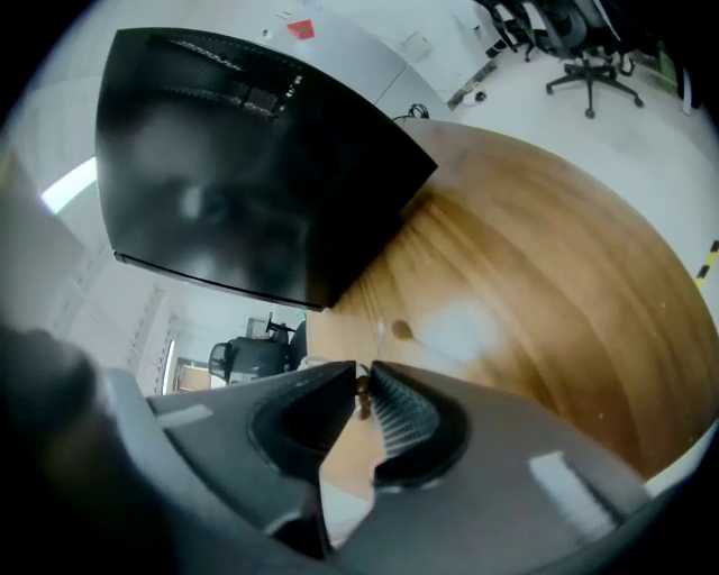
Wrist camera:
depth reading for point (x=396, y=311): 8.9 inches
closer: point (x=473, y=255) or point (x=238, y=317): point (x=473, y=255)
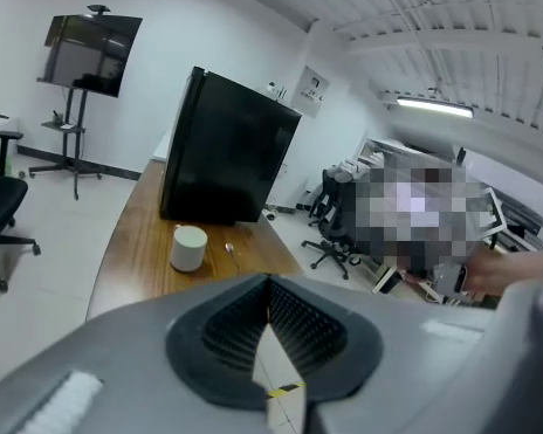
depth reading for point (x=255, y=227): 29.6 inches
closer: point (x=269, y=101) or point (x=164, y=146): point (x=269, y=101)
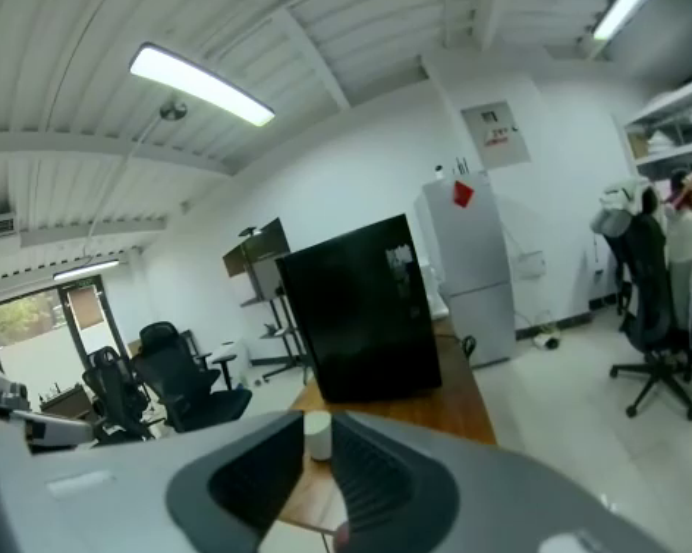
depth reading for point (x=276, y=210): 100.3 inches
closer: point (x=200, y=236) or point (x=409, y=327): point (x=409, y=327)
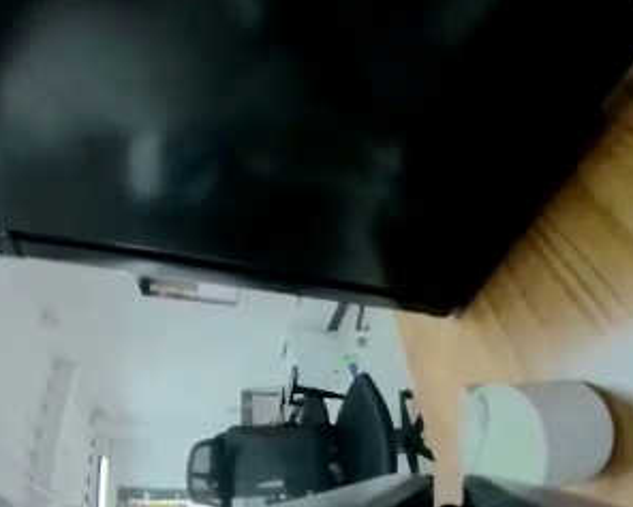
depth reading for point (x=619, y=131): 7.6 inches
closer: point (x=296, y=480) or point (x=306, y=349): point (x=296, y=480)
